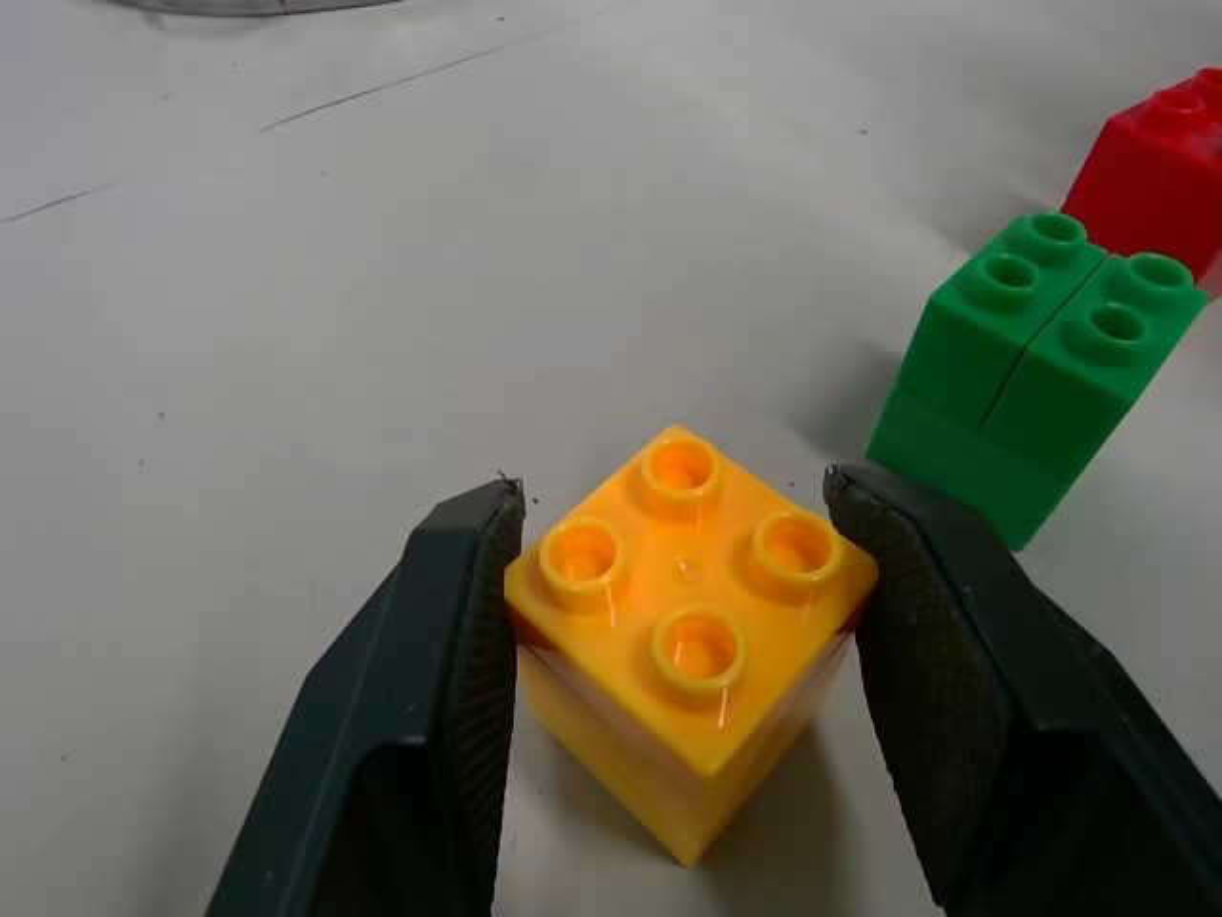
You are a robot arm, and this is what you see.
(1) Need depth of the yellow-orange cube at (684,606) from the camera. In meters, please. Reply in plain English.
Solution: From the lens, the yellow-orange cube at (684,606) is about 0.078 m away.
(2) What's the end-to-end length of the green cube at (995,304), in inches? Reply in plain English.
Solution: Along its longest axis, the green cube at (995,304) measures 1.4 in.
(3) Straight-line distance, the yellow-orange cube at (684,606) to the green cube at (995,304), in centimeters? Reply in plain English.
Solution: A string stretched from the yellow-orange cube at (684,606) to the green cube at (995,304) would measure 6.5 cm.
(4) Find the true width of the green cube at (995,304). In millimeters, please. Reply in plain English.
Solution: The green cube at (995,304) is roughly 15 mm across.
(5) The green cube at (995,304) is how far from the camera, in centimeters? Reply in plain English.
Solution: The range from the camera to the green cube at (995,304) is 10.4 cm.
